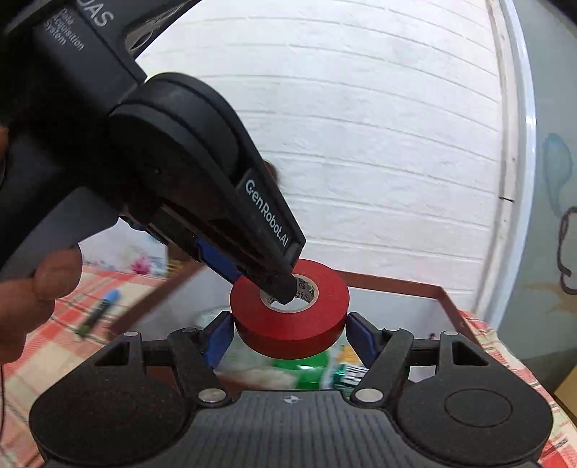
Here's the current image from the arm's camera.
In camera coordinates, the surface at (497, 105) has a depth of 39.7cm.
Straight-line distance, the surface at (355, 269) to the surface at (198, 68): 49.7cm.
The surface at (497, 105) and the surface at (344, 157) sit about 39.9cm from each other.
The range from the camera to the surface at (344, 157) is 43.8cm.
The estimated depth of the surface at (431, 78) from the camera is 39.7cm.
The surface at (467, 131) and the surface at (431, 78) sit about 12.8cm from each other.
